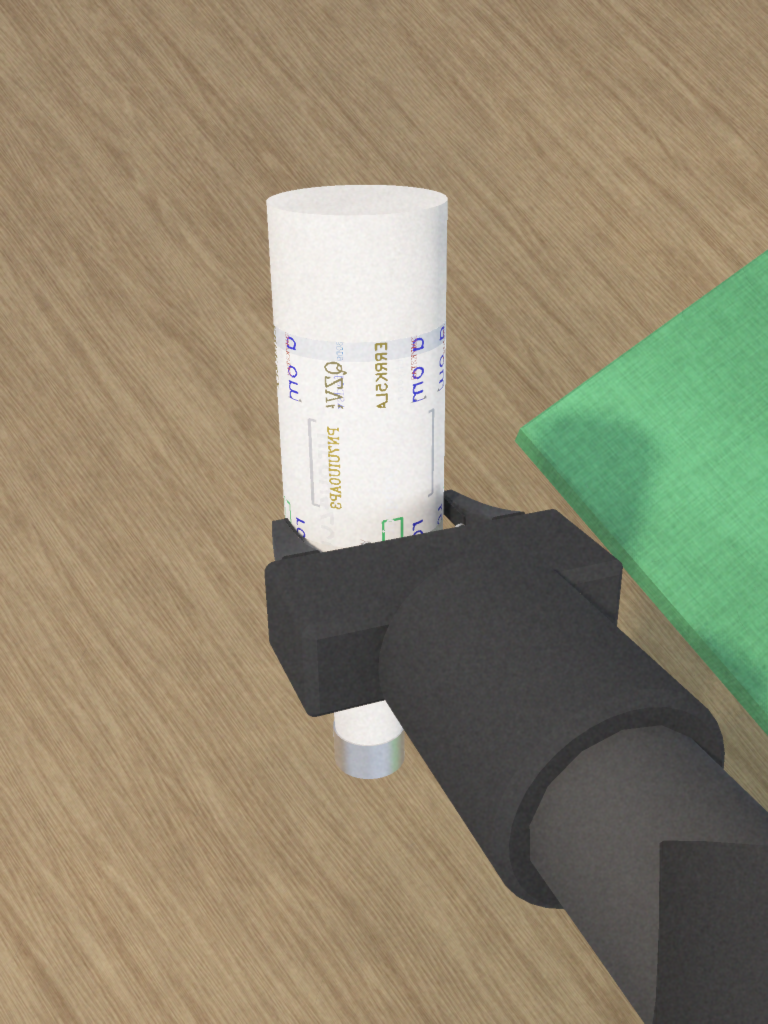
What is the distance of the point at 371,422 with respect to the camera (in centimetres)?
35.1

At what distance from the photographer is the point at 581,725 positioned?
23.5cm

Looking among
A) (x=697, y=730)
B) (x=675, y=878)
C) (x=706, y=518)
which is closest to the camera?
(x=675, y=878)

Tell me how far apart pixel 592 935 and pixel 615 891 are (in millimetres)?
15

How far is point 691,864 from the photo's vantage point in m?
0.19

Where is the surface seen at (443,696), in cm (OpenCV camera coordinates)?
(1.5, 4.7, 26.8)

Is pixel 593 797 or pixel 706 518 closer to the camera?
pixel 593 797

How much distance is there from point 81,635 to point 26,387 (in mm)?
441

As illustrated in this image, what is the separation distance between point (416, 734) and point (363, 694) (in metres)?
0.03

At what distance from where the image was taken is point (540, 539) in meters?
0.34

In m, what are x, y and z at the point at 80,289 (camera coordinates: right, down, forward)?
(-0.528, -0.387, 1.831)

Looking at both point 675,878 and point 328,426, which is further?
point 328,426

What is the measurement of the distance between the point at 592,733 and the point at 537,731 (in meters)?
0.01

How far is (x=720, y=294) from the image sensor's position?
0.85 metres

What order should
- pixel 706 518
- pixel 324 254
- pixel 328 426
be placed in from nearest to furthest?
pixel 324 254
pixel 328 426
pixel 706 518

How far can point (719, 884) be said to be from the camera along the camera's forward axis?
18.5cm

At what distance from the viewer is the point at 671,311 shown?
1.87 metres

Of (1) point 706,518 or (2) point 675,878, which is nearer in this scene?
(2) point 675,878

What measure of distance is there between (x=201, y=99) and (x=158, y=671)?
3.528 feet

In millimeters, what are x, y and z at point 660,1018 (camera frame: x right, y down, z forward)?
(50, 92, 191)

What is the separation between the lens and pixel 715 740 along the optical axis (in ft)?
0.83

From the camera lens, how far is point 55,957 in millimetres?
1491

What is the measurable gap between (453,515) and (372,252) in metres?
0.11
